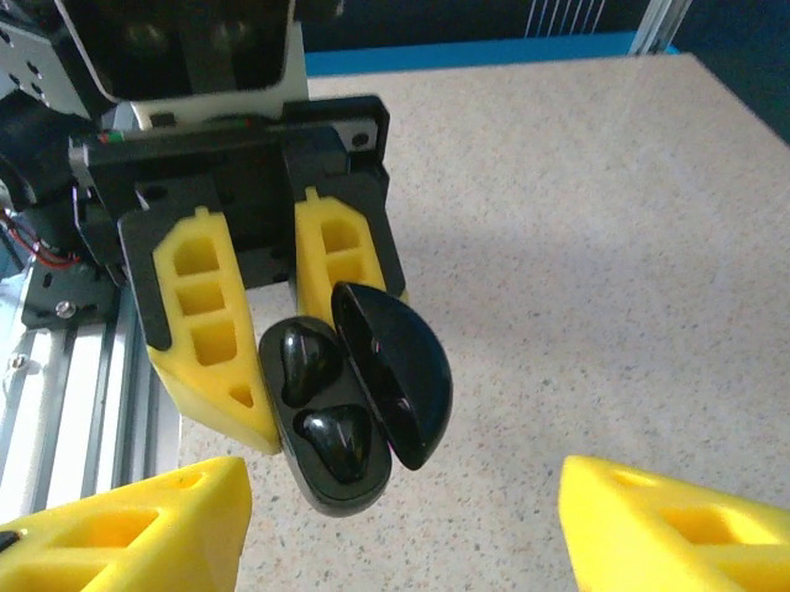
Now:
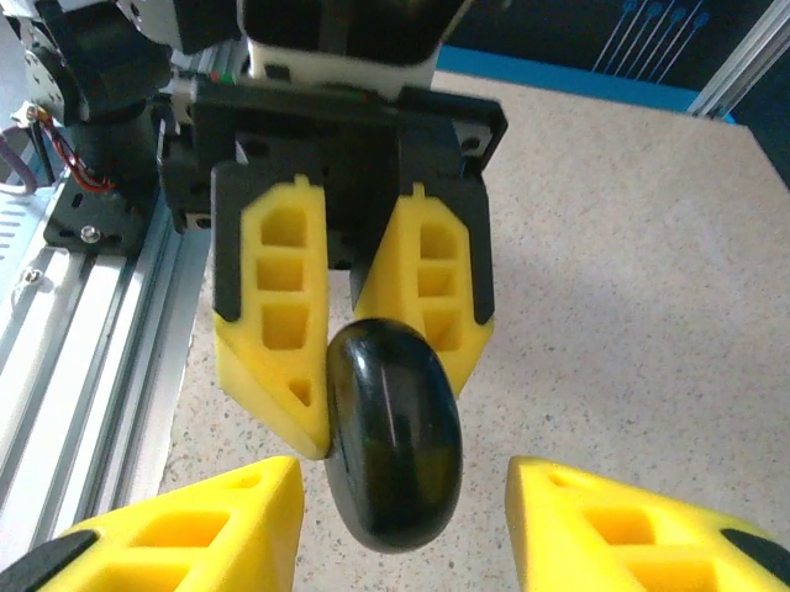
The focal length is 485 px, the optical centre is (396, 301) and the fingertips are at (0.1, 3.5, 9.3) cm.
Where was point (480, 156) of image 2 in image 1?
[373, 148]
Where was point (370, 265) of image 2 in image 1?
[296, 271]
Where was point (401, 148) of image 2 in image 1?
[287, 160]
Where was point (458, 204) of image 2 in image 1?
[352, 197]
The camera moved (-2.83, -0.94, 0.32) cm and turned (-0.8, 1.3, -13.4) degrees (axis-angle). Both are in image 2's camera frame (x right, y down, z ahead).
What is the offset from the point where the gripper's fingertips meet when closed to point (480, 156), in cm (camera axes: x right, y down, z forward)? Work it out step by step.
In image 1: (373, 148)
Lens distortion: small
With the camera's turn undone = (373, 148) rotated by (0.8, -1.3, 13.4) degrees = (399, 138)
Disparity in x = 399 - 480 = -81 px
Pixels from centre = 399 - 396 = 3 px
Depth = (focal length * move right - pixels from centre * move ahead) / disparity = (485 * (-2.83) - 3 * 0.32) / (-81) = (-1372.55 - 0.96) / (-81) = -1373.51 / (-81) = 17.0 cm
Right of the camera = (x - centre x) * depth / focal length = (480 - 396) * 17.0 / 485 = 2.9 cm
Down from the camera = (y - centre y) * depth / focal length = (156 - 301) * 17.0 / 485 = -5.1 cm
Offset = (right, down, depth) - fingertips = (2.9, -5.1, 17.0) - (0.1, 3.5, 9.3) = (2.8, -8.6, 7.7) cm
Is that point where the fingertips would close? no
